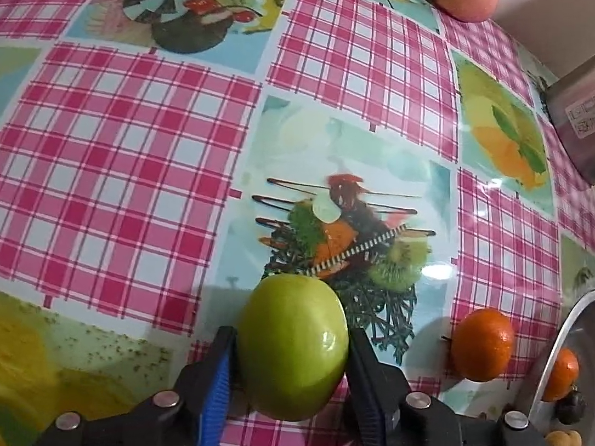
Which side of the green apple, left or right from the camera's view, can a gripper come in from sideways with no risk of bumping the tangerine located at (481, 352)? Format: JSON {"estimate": "left"}
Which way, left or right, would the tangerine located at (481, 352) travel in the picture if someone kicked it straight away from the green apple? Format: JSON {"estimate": "right"}
